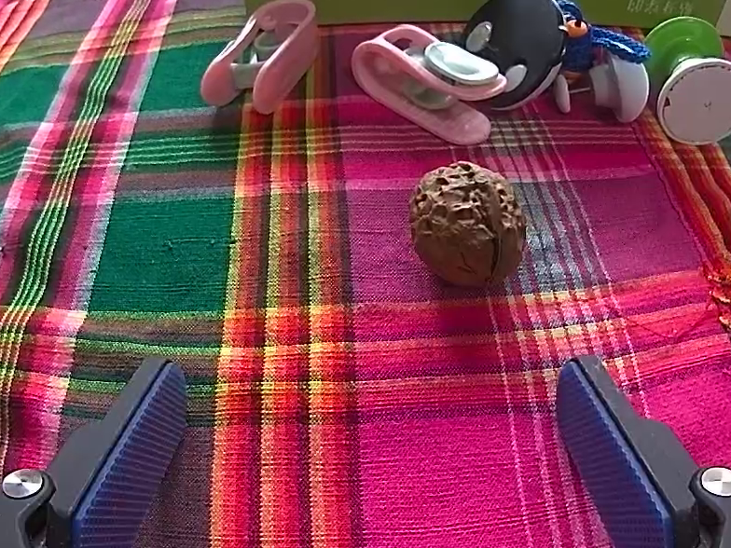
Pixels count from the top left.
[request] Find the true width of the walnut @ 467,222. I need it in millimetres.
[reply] 26
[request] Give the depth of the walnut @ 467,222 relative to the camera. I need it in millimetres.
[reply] 123
